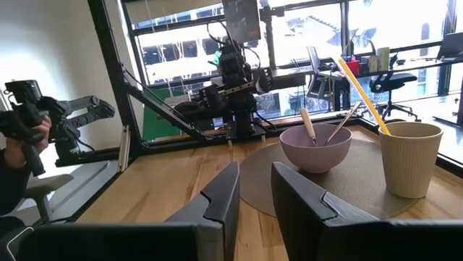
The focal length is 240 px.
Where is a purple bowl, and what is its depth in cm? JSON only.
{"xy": [316, 148], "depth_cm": 43.6}
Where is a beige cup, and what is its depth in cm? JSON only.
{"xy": [409, 155], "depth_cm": 34.6}
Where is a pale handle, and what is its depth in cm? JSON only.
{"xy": [309, 125], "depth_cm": 56.1}
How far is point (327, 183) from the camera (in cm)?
45.2
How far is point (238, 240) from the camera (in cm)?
34.8
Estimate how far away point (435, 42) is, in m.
3.148
